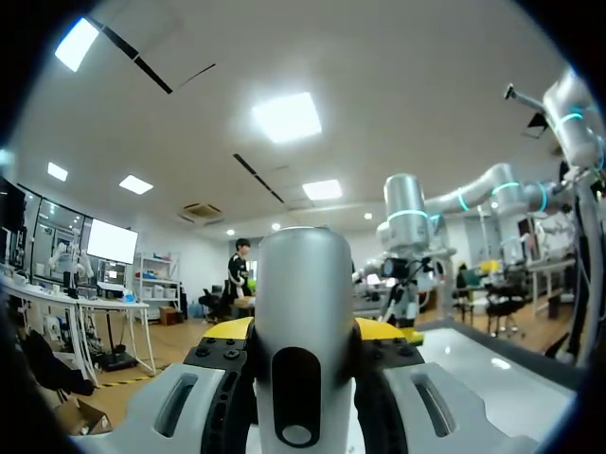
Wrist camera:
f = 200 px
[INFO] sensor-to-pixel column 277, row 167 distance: 2.8 meters.
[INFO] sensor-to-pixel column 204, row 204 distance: 3.8 meters.
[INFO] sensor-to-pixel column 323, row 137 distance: 2.3 meters.
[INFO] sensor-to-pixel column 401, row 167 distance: 2.8 meters.
